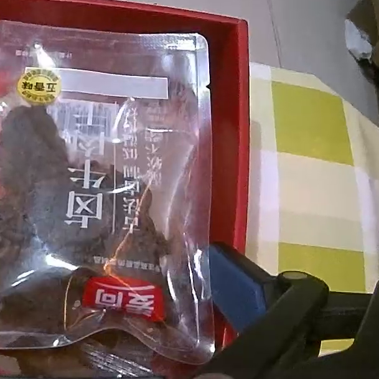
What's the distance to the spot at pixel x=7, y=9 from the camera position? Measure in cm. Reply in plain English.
The z-distance from the camera to the spot at pixel x=7, y=9 is 21.2 cm.
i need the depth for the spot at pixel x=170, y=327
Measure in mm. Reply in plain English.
Looking through the camera, the spot at pixel x=170, y=327 is about 137 mm away.
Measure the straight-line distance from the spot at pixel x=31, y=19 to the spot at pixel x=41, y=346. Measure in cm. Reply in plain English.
The vector from the spot at pixel x=31, y=19 to the spot at pixel x=41, y=346 has a length of 16.6 cm.
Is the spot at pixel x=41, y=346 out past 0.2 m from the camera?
no
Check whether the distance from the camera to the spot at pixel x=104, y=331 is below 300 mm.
yes
